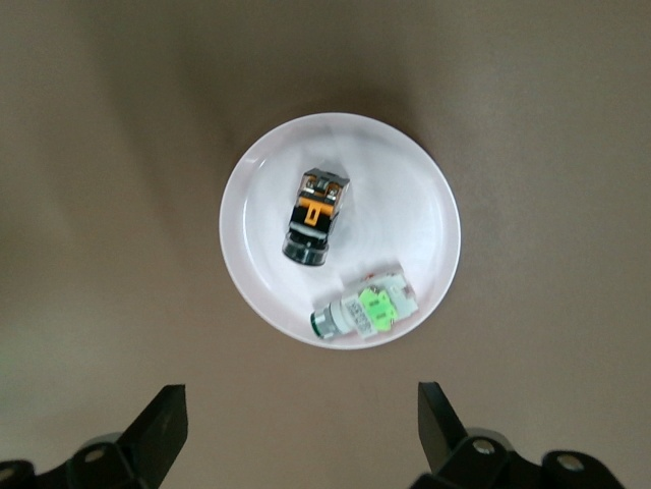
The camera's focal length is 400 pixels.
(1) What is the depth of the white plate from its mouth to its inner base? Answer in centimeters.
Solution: Approx. 1.3 cm.
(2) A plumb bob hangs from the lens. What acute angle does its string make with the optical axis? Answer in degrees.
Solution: Approx. 22°.
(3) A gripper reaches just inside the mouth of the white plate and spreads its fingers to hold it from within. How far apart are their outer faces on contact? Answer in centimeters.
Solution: Approx. 17.6 cm.
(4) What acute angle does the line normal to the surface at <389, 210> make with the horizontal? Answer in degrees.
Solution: Approx. 87°.
